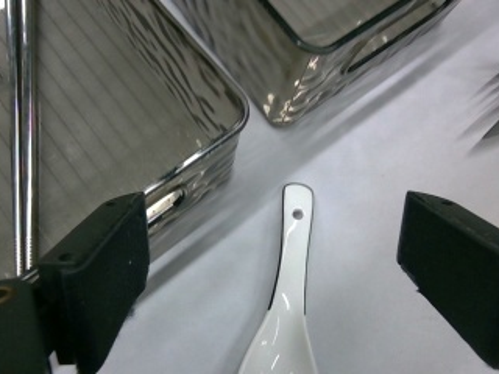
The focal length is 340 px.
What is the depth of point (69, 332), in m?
0.07
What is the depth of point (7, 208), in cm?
17.8
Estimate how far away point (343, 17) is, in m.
0.23
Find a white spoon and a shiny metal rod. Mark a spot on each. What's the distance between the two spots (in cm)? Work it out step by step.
White spoon: at (284, 304), depth ≈ 17.6 cm
Shiny metal rod: at (22, 133), depth ≈ 18.4 cm
Offset in the image plane ≈ 16.9 cm
Depth offset = 18.4 - 17.6 = 0.8 cm
Total distance = √(offset in the image plane² + depth offset²) = √(16.9² + 0.8²) = 16.9 cm
